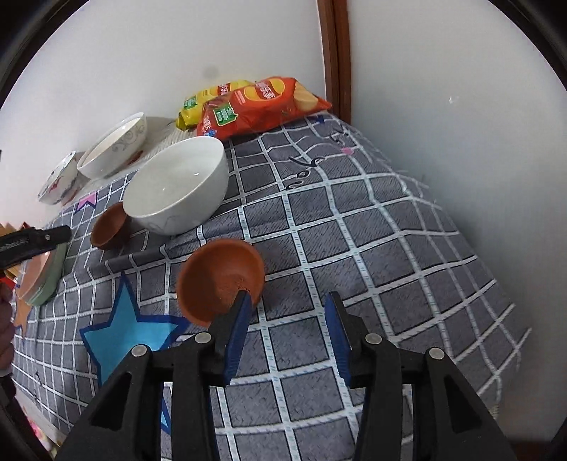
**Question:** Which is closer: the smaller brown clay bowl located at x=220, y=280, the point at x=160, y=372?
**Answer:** the point at x=160, y=372

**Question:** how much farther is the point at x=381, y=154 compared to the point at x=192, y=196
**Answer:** 15.7 cm

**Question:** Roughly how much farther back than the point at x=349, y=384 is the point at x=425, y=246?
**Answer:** 10.3 cm

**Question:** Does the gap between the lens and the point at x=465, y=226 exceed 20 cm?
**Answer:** yes

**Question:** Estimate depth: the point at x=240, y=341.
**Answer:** 8.5 cm

